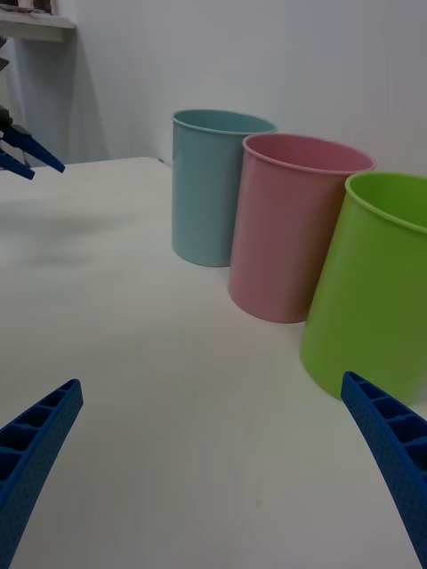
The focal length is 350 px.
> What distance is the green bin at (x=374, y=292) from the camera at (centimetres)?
approximately 32.2 centimetres
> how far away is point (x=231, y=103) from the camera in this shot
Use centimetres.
approximately 73.0 centimetres
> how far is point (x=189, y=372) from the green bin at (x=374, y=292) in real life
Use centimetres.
approximately 22.0 centimetres
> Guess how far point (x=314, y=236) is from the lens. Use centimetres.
approximately 41.8 centimetres
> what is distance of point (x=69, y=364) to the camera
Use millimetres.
approximately 405 millimetres
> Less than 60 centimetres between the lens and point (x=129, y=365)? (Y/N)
Y
